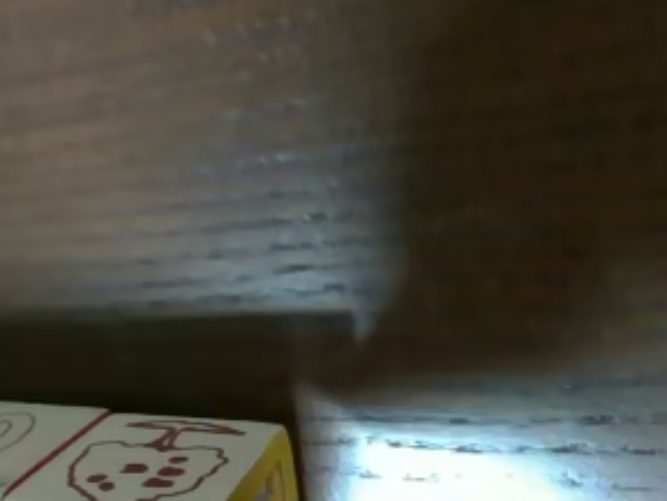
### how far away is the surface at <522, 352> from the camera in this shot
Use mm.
103mm.

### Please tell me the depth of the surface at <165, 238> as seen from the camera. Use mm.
112mm.

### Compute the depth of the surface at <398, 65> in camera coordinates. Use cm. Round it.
10cm.

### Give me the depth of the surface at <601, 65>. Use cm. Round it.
9cm.

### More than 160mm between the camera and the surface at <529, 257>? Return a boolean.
False

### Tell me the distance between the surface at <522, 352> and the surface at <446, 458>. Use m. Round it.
0.02m.

